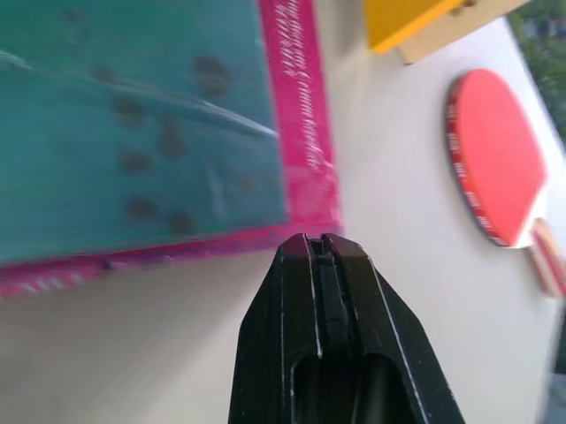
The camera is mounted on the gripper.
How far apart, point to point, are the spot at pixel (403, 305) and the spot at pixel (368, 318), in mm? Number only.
10
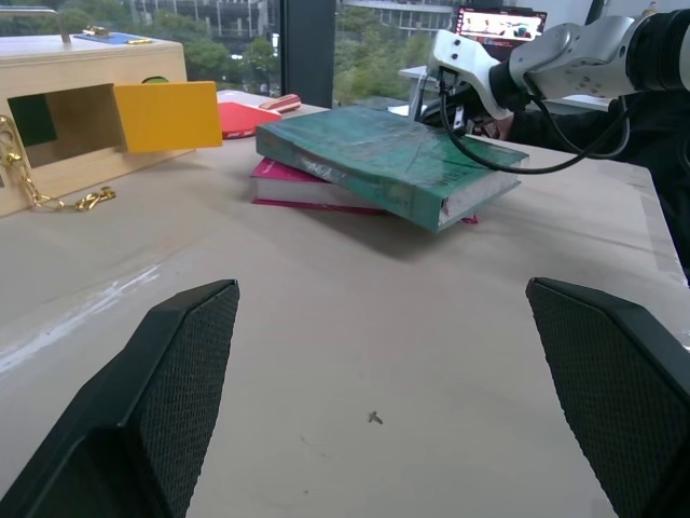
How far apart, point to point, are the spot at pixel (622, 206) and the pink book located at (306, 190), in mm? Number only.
353
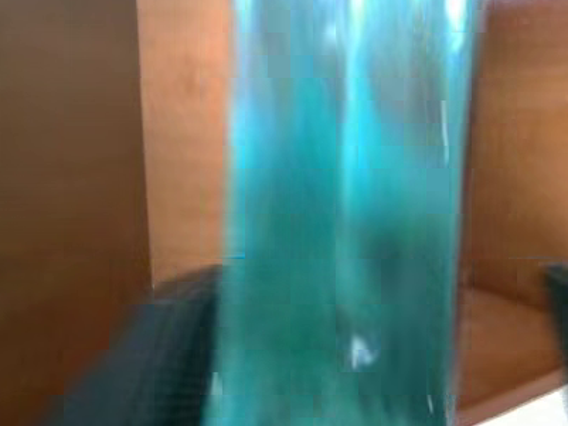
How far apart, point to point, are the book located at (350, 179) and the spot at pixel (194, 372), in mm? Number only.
34
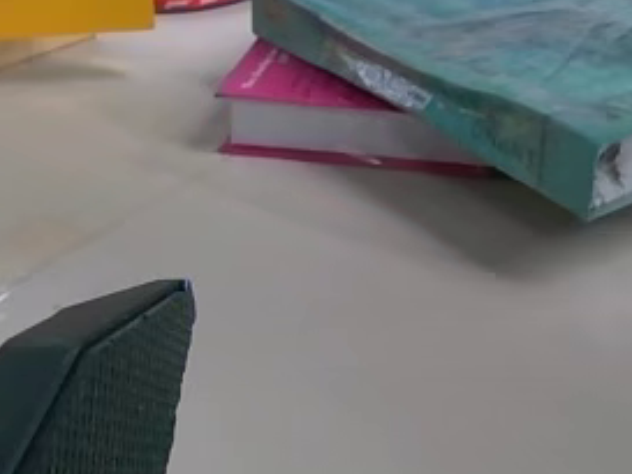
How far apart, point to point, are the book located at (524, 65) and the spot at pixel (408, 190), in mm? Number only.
73
